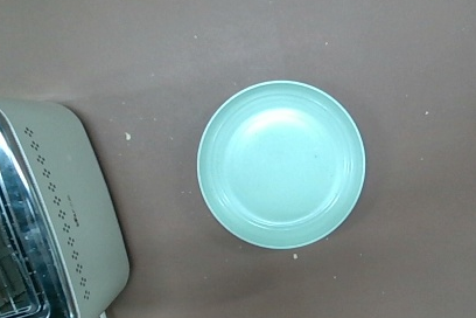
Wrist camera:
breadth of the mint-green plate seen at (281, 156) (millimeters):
198
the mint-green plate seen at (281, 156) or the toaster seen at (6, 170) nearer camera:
toaster
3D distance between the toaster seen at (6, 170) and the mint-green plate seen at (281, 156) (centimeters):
29
